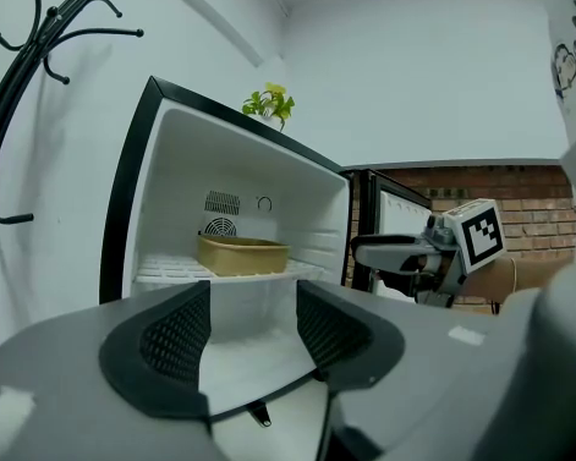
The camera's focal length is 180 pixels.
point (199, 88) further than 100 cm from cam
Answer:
No
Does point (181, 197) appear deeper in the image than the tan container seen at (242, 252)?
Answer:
Yes
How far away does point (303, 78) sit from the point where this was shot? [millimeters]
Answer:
953
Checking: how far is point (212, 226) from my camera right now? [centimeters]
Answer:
38.0
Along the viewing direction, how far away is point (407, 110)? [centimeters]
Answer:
70.2
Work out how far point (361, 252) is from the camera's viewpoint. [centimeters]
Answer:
23.9
